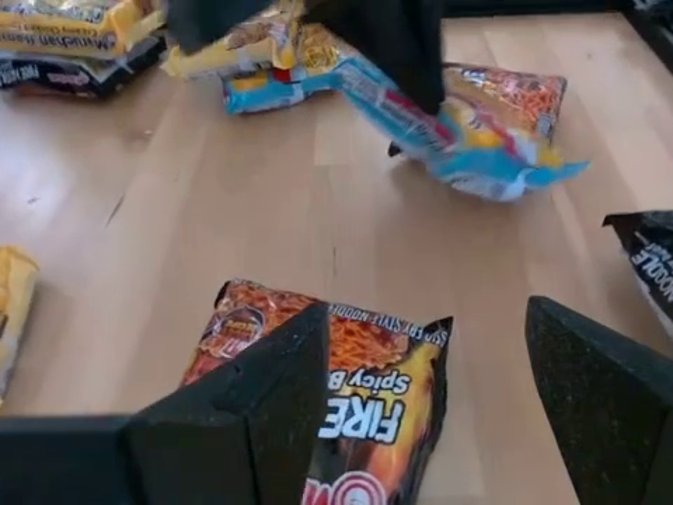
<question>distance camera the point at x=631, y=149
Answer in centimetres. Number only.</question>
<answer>33.6</answer>
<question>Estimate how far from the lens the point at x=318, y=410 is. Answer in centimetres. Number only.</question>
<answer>9.5</answer>
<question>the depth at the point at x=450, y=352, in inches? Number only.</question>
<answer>9.7</answer>
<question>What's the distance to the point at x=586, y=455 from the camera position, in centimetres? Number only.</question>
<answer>7.8</answer>
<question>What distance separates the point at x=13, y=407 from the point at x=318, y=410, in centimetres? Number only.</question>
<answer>23.5</answer>
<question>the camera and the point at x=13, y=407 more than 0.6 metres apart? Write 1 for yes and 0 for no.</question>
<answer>0</answer>
